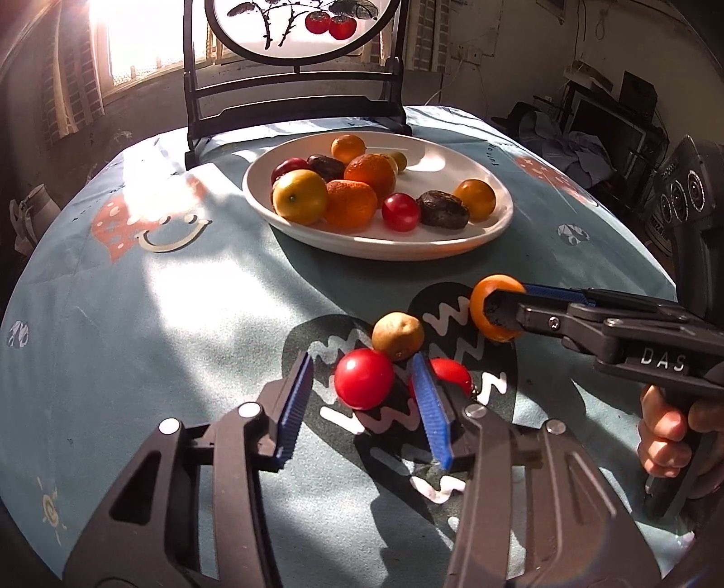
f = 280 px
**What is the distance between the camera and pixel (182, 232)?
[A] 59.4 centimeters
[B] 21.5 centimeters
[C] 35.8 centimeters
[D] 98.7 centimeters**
[B] 21.5 centimeters

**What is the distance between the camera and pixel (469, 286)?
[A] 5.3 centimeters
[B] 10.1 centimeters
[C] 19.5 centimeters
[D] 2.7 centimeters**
[C] 19.5 centimeters

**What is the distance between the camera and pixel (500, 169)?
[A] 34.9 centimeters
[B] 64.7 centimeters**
[A] 34.9 centimeters

